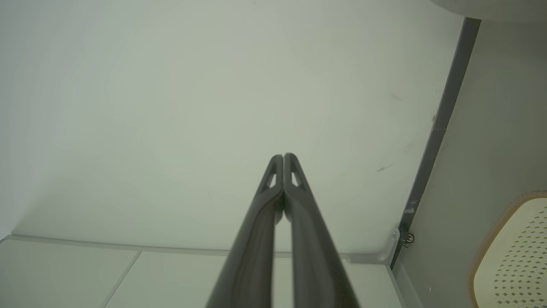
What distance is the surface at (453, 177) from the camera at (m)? approx. 0.692 m
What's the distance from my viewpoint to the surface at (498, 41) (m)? approx. 0.515 m
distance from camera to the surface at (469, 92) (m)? approx. 0.620 m
